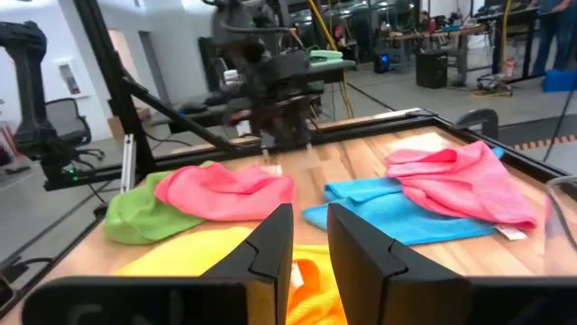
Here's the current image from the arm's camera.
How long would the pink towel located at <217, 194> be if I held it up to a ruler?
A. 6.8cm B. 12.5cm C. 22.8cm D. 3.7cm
C
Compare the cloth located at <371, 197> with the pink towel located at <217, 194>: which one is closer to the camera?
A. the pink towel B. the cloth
B
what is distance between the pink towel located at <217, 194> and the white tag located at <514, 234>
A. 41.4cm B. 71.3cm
A
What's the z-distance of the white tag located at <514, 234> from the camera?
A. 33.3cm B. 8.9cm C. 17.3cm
A
